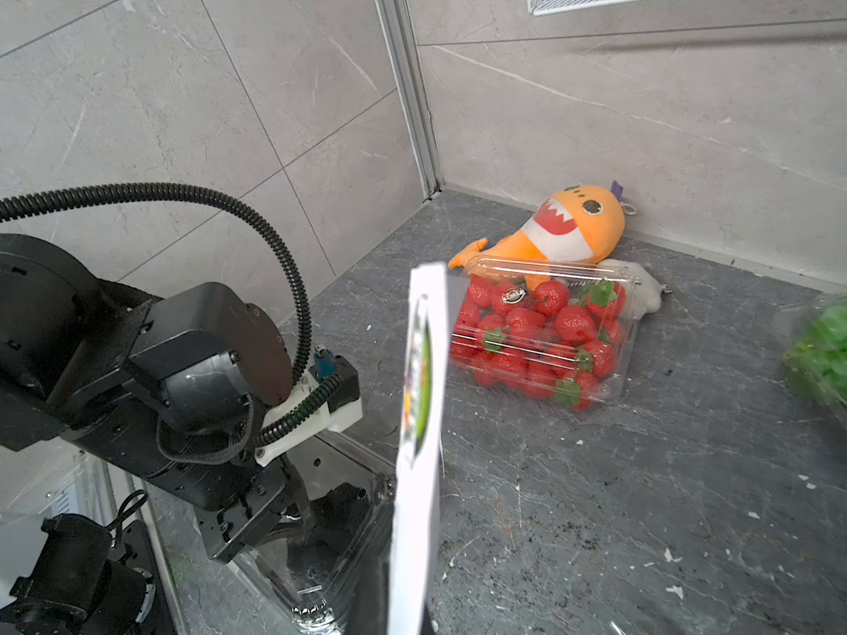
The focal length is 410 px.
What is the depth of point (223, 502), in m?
0.27
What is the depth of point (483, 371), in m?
0.46
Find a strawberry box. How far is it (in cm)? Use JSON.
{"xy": [547, 318], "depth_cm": 45.8}
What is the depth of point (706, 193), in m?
0.50
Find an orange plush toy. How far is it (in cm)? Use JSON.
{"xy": [571, 230], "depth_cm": 49.8}
